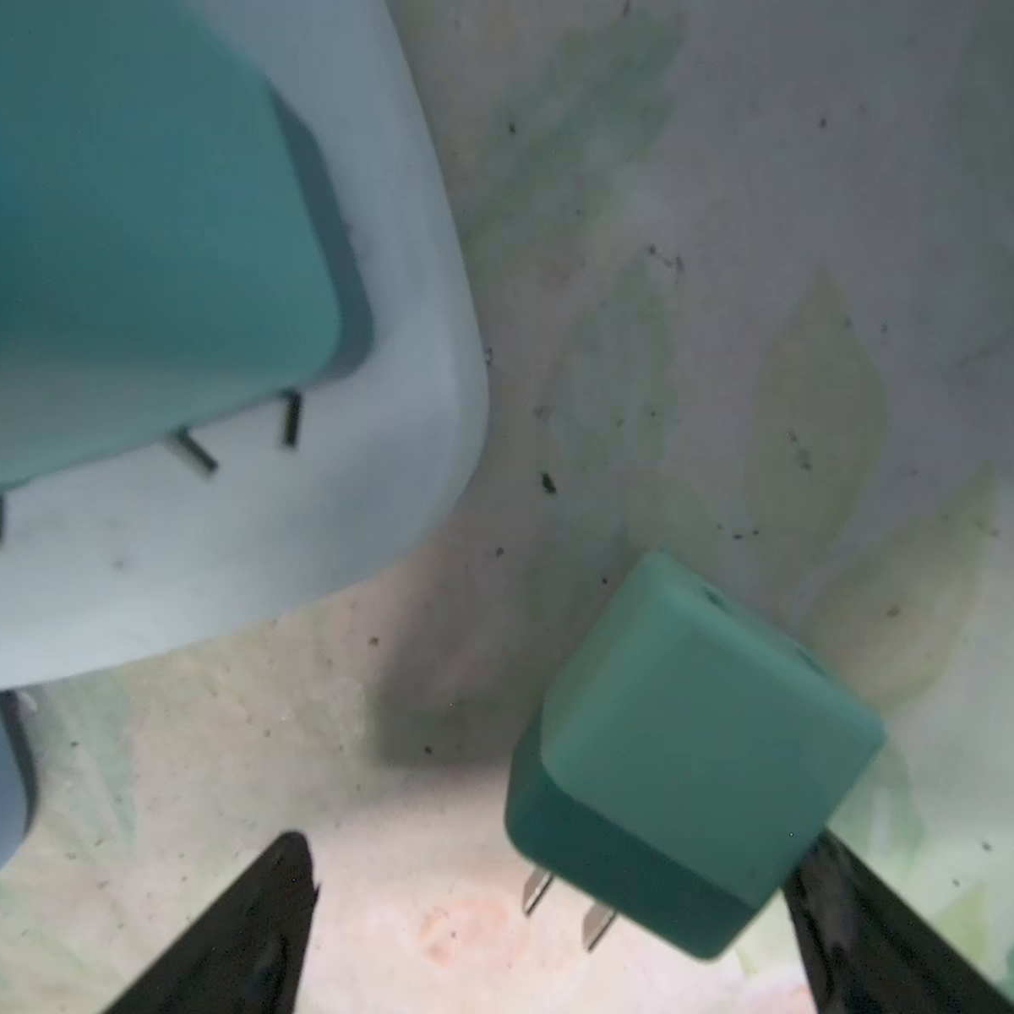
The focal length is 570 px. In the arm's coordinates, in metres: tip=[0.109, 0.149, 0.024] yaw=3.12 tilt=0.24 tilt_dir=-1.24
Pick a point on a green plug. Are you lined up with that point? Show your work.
Green plug: at (695, 748)
Spot straight below the gripper: (540, 850)
Gap right in the image ≈ 0.022 m
Gap up in the image ≈ 0.023 m
Image right, in the arm's axes = (cos(yaw), sin(yaw)) = (cos(3.12), sin(3.12)) = (-1.000, 0.022)
Image up, in the arm's axes = (-sin(yaw), cos(yaw)) = (-0.022, -1.000)
Move = gap right · image right + gap up · image up = 0.022 · (-1.000, 0.022) + 0.023 · (-0.022, -1.000) = (-0.023, -0.023) m
Goal = tip + move = (0.109, 0.149) + (-0.023, -0.023) = (0.086, 0.126) m
Length of the move = √((-0.023)² + (-0.023)²) = 0.033 m
Lined up (within 0.02 m)? 0.033 ≥ 0.02, so no
